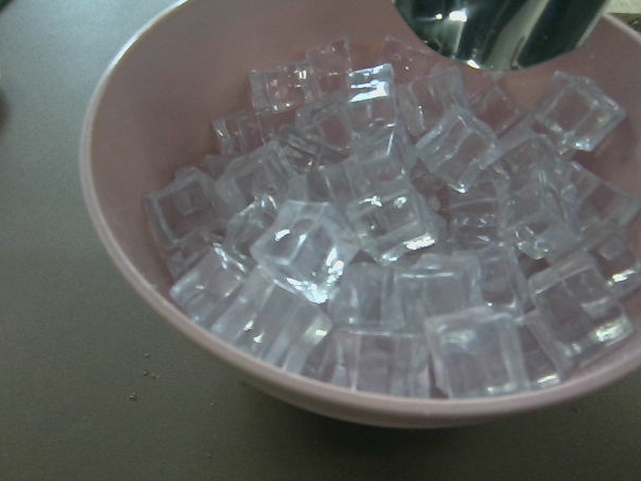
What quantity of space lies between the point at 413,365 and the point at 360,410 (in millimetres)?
32

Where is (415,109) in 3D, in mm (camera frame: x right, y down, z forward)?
(43, -59, 227)

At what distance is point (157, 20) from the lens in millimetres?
185

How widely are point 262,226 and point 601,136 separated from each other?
13.6cm

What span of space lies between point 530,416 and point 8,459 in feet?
0.68

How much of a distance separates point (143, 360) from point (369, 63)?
0.17 m

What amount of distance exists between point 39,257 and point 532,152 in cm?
23.3

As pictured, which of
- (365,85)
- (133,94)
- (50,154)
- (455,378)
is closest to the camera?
(455,378)

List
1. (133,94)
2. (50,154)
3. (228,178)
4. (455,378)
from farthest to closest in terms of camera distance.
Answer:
(50,154) → (228,178) → (133,94) → (455,378)

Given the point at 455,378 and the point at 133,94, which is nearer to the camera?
the point at 455,378

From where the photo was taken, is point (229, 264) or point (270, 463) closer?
point (229, 264)

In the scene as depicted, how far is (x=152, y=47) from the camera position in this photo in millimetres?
184

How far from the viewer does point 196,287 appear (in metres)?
0.15

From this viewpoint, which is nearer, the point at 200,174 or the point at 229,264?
the point at 229,264

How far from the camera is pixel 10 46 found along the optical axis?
0.34 metres

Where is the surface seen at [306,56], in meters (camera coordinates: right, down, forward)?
(-0.006, -0.085, 0.229)

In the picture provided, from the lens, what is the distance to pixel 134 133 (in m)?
0.18

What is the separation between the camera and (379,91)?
0.23 metres

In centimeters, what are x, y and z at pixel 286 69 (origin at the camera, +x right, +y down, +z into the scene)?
(-1.5, -7.7, 22.5)

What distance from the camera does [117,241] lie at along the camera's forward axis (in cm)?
13.1

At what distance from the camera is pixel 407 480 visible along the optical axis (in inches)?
7.42

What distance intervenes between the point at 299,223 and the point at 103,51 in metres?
0.26

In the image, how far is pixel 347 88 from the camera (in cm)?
23.0
